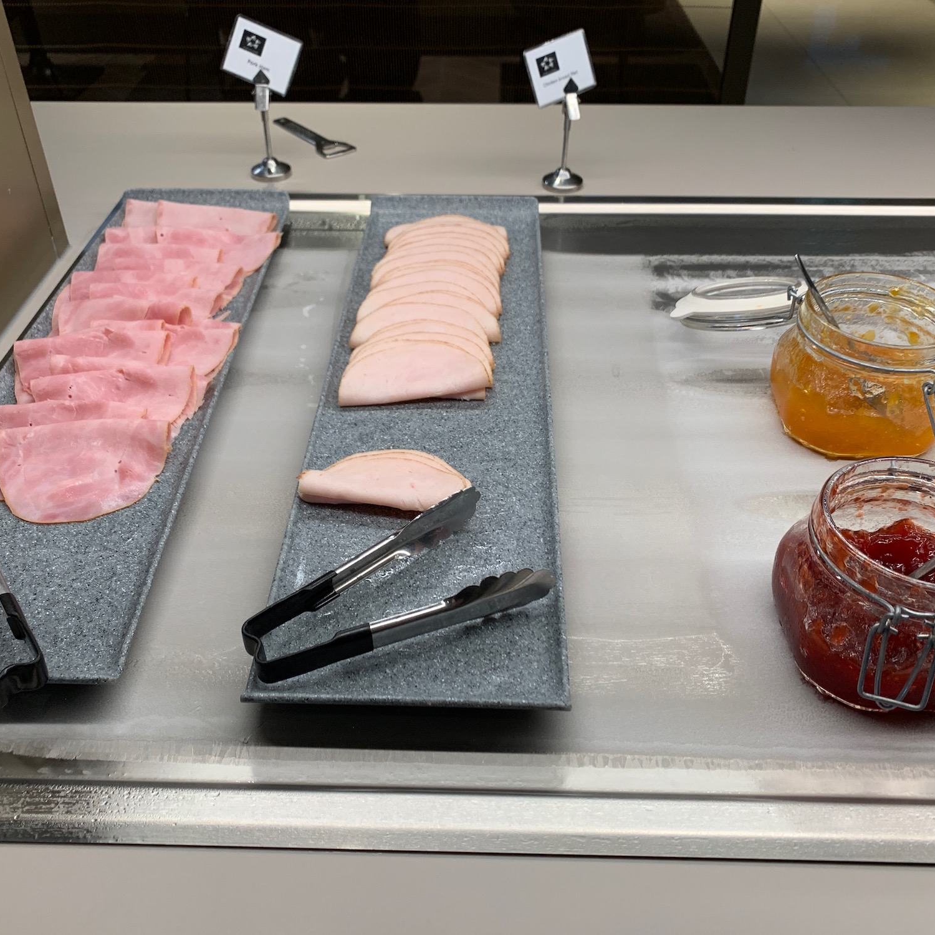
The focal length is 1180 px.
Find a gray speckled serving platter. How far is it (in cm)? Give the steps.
Position in the image: (470, 551)
Edges: (411, 700), (485, 199)
Apparent size = sqrt((485 - 411)^2 + (700 - 199)^2) = 506 px
Real size ≈ 30.0 cm
Depth = focal length * real size / apparent size = 1180 * 30.0 / 506 = 70.0 cm
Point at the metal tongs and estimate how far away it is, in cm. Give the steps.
Position in the image: (399, 622)
Edges: (247, 647), (544, 570)
Apparent size = sqrt((544 - 247)^2 + (647 - 570)^2) = 307 px
Real size ≈ 16.1 cm
Depth = focal length * real size / apparent size = 1180 * 16.1 / 307 = 61.9 cm
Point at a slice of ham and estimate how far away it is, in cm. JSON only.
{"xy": [18, 417], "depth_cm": 76.7}
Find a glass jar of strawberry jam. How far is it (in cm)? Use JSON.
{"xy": [891, 607], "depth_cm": 55.6}
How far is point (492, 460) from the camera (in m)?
0.750
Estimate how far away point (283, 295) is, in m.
0.944
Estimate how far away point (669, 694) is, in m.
0.618
